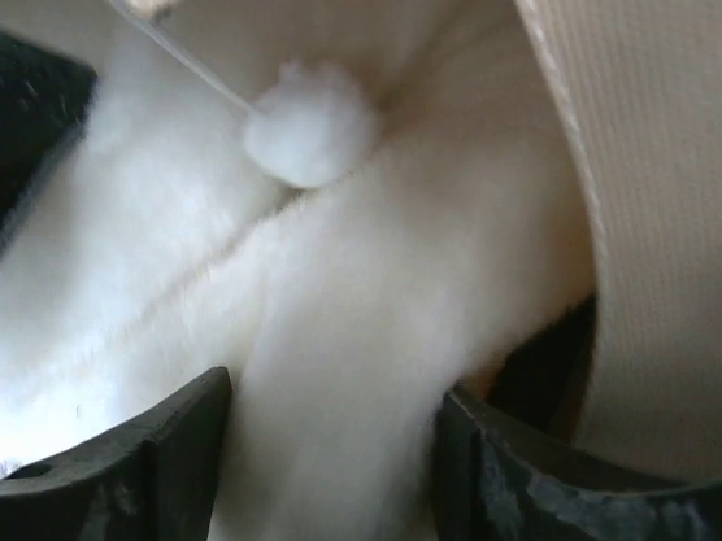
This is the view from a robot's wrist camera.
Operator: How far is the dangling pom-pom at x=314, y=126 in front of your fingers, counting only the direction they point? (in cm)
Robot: ~4.9 centimeters.
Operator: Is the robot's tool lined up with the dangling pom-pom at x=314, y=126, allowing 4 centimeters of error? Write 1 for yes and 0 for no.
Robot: 0
